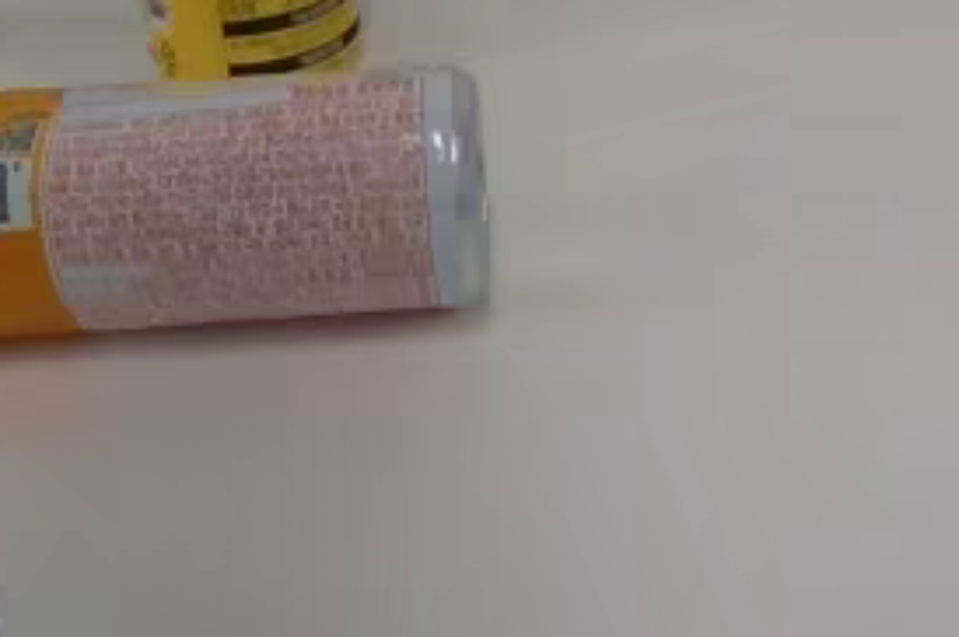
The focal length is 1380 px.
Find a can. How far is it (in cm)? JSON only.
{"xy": [386, 187], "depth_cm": 27.3}
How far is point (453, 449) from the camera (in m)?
0.27
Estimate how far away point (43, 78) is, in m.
0.42
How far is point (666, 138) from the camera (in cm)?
36.6
